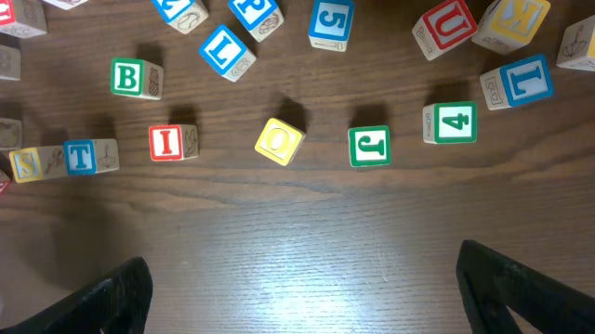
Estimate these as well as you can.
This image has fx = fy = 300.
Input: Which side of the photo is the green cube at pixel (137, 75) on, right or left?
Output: Left.
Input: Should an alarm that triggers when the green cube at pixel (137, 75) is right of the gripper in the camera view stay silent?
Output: Yes.
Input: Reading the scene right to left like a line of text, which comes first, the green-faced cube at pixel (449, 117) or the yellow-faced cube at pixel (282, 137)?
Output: The green-faced cube.
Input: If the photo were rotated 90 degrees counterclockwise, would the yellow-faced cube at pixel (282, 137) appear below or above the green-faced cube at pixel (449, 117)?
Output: Below.
